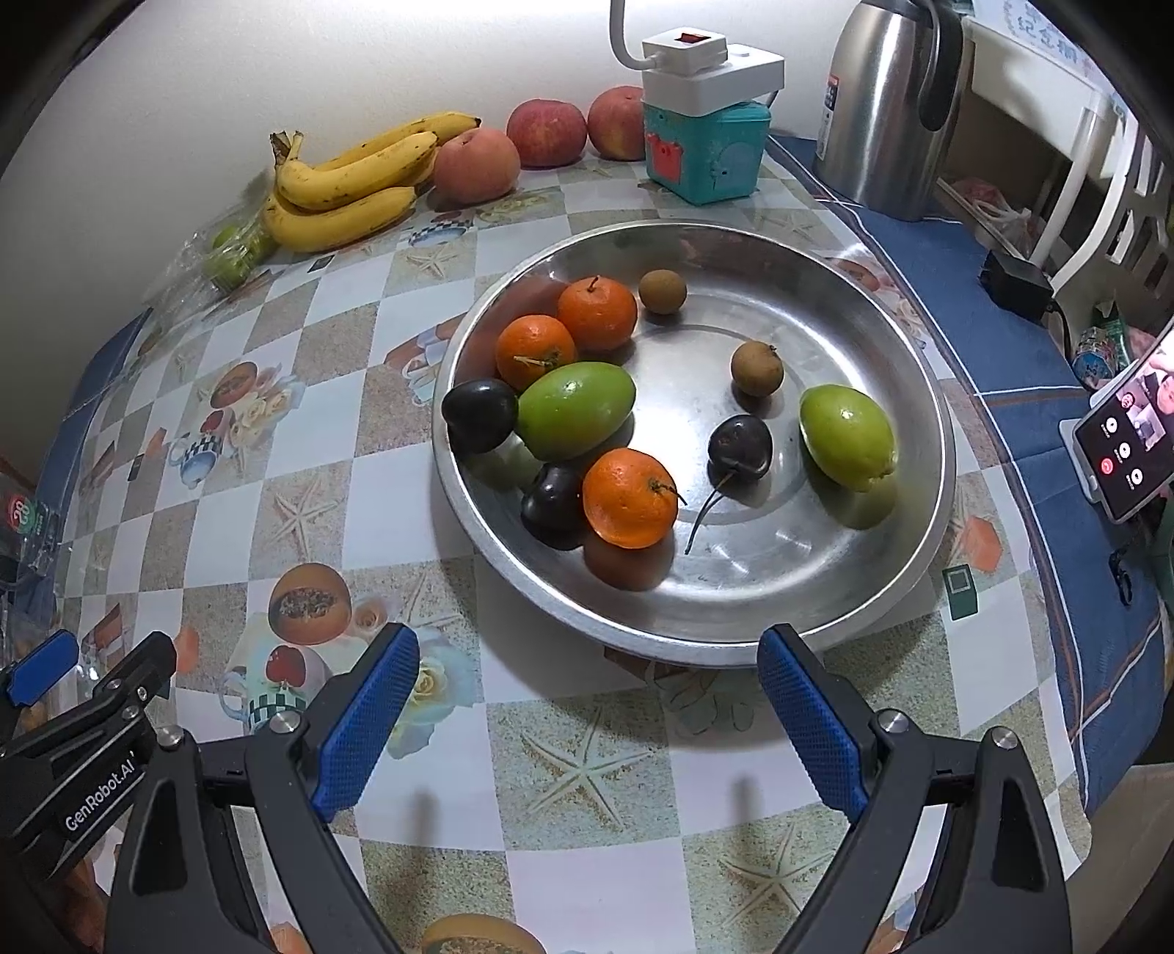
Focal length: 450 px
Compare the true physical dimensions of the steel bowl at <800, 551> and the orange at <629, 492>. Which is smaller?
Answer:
the orange
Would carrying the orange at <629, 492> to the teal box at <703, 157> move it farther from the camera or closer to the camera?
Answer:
farther
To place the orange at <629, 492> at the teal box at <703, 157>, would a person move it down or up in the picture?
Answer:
up
